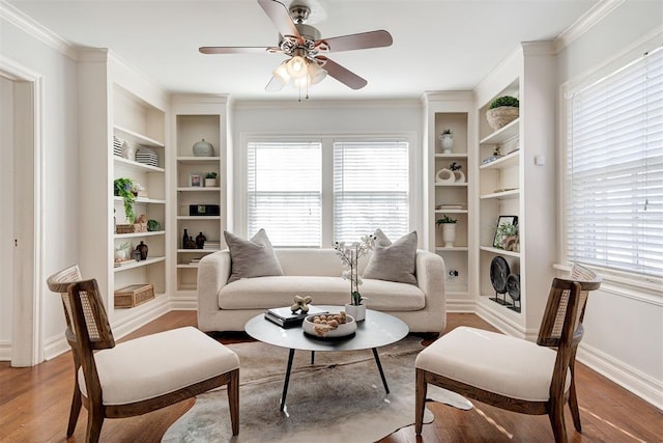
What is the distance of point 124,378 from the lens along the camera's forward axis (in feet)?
5.16

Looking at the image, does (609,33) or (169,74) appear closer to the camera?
(609,33)

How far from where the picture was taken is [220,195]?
14.9 feet

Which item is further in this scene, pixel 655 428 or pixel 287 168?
pixel 287 168

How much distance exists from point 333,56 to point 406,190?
6.32 feet

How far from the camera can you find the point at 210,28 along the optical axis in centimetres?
283

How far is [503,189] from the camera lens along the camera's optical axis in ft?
13.3

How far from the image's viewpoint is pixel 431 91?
4.26m

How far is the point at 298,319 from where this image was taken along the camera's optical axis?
2.39 metres

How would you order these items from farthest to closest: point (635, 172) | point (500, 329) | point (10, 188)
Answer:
point (500, 329)
point (10, 188)
point (635, 172)

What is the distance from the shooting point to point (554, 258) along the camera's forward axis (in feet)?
10.3

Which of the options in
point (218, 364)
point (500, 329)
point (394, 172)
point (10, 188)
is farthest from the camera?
point (394, 172)

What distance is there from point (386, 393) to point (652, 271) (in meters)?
1.77

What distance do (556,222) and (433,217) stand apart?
1.38 metres

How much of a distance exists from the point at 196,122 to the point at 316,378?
11.8 ft

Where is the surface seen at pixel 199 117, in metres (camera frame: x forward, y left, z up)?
(4.70, 1.68, 1.32)

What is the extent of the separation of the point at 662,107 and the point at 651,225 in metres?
0.69

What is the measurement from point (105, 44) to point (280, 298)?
8.59 feet

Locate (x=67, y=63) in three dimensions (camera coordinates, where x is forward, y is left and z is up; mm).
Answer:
(3129, 2238, 1337)

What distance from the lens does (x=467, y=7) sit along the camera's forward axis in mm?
2547

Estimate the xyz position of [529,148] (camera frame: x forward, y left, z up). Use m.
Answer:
(3.13, -1.69, 0.62)

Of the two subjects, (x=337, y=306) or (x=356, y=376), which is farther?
(x=337, y=306)

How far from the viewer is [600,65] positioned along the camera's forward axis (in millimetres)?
2596
